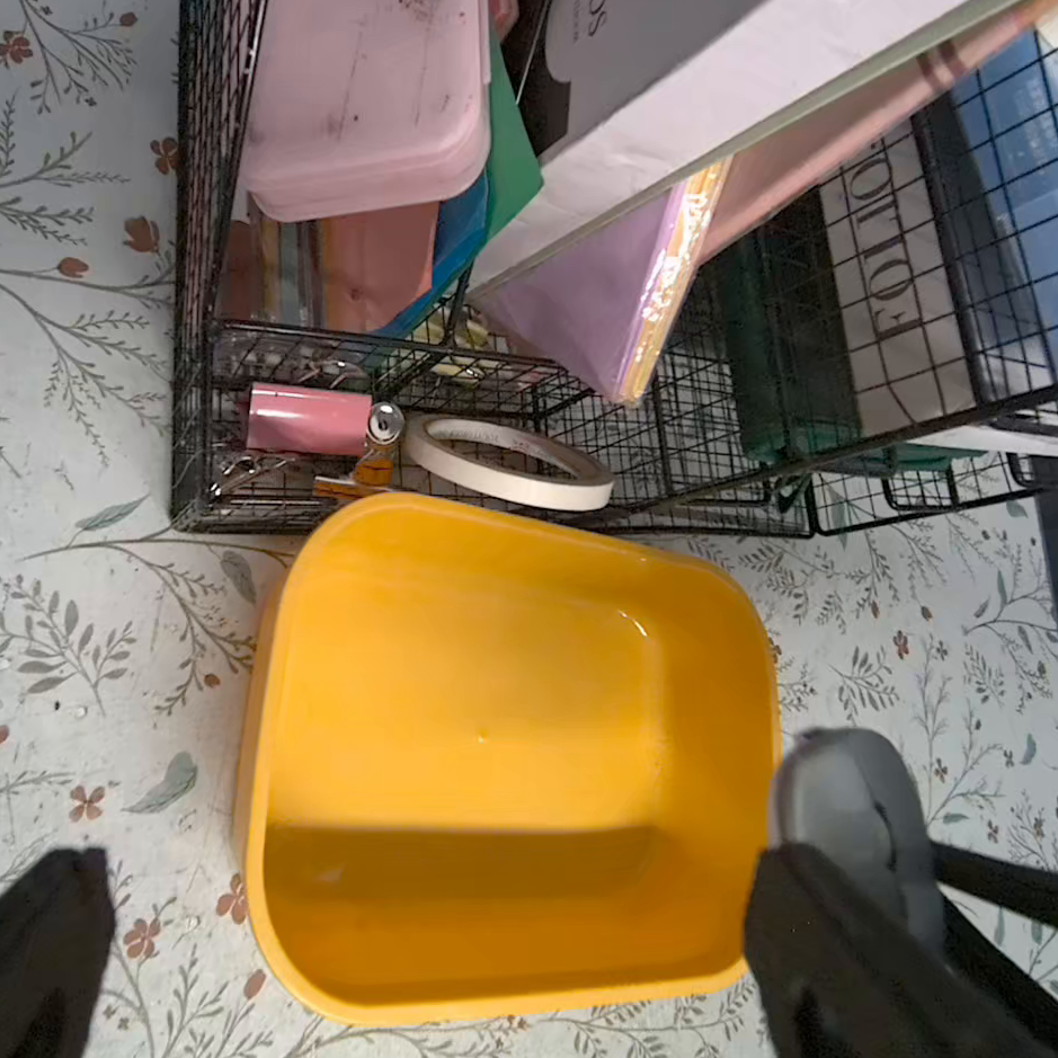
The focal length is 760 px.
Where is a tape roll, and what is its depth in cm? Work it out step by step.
Pixel: (581, 490)
Endpoints: (404, 438), (611, 489)
Apparent size = sqrt((611 - 404)**2 + (489 - 438)**2) = 213 px
Real size ~ 8.6 cm
Depth = focal length * real size / apparent size = 760 * 8.6 / 213 = 30.7 cm
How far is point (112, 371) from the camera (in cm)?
31.1
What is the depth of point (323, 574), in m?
0.324
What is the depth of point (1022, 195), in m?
0.212
